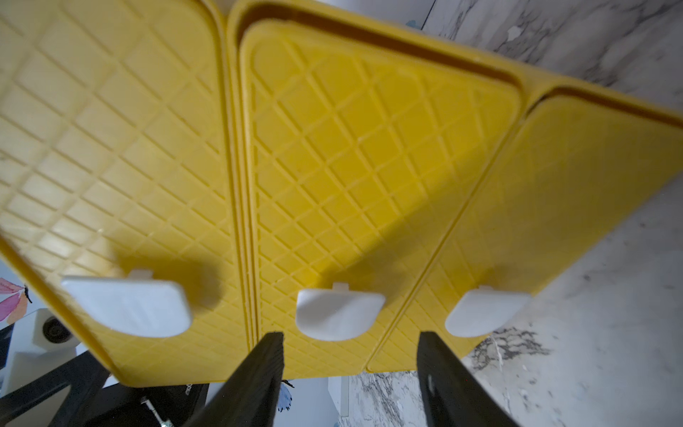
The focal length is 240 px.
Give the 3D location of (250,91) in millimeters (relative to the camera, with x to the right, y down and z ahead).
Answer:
(-21, -25, 53)

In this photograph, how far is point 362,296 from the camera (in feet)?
0.31

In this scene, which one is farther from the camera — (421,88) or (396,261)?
(396,261)

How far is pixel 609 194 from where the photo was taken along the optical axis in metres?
0.09

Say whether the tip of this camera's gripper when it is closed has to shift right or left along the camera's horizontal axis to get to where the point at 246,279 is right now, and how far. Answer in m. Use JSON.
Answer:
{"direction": "left", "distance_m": 0.038}

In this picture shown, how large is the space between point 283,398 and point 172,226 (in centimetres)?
67.5

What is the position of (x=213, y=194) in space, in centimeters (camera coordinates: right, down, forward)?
(-3.8, -0.5, 6.9)

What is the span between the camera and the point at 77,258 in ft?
0.26

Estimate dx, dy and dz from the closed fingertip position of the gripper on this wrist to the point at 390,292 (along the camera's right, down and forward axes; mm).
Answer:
(21, -17, 13)

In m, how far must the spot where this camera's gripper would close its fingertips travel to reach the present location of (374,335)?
0.04

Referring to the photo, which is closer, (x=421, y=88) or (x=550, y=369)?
(x=421, y=88)

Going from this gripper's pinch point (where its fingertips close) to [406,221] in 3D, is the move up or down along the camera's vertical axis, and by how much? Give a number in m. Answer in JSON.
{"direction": "up", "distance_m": 0.048}

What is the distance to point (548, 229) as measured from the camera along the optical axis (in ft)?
0.31

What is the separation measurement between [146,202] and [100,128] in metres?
0.02

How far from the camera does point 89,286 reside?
0.250 feet

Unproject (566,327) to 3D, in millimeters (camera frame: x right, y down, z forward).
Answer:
(110, 53, 118)

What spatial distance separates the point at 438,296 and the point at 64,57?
0.14 meters

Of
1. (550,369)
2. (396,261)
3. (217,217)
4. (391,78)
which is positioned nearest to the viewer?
(391,78)

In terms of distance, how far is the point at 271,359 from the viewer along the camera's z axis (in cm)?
8.3

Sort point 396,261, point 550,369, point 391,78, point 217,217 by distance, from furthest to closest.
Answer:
point 550,369 → point 396,261 → point 217,217 → point 391,78

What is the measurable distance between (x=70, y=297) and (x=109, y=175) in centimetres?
6.3

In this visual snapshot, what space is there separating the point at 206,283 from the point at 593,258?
169mm

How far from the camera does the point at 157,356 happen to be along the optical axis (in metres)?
0.12

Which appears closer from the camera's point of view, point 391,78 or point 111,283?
point 391,78

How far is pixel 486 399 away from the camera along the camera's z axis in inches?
2.45

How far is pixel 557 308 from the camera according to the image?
0.12m

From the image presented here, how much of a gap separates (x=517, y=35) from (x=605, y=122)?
5.36 inches
